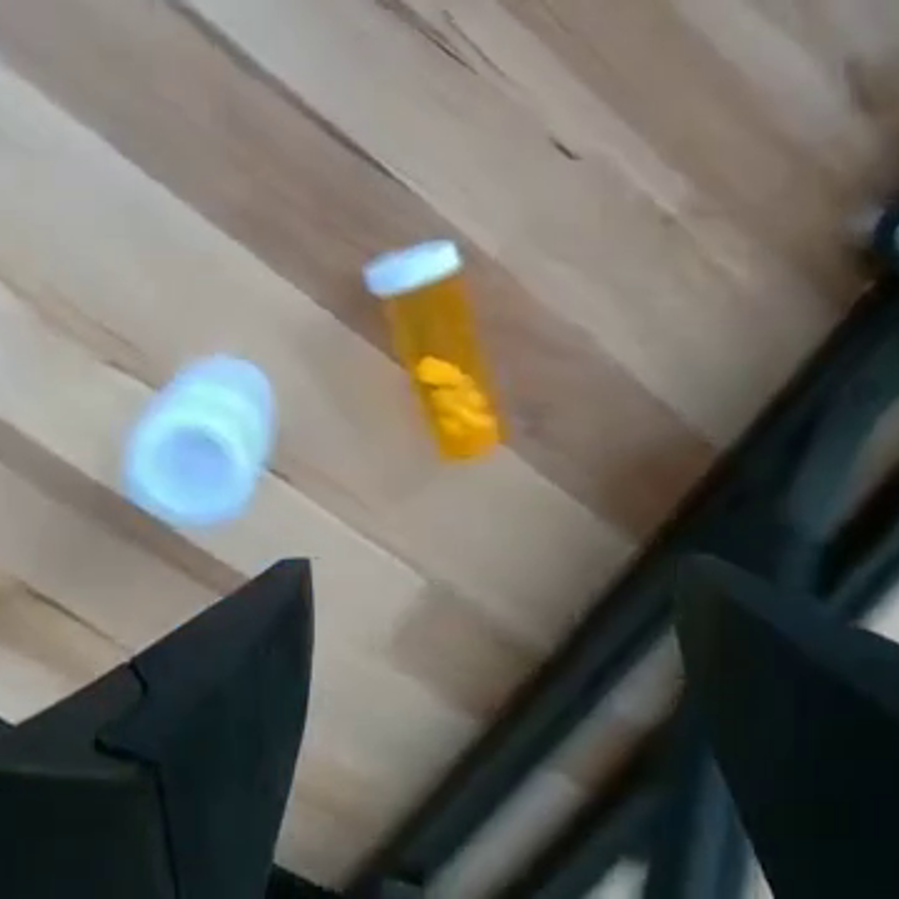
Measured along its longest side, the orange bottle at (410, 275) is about 2.7 inches.
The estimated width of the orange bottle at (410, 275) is 1.0 inches.
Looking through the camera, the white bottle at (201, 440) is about 7.6 inches away.
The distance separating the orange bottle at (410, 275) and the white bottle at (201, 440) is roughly 3.0 inches.
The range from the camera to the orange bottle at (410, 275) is 9.0 inches.
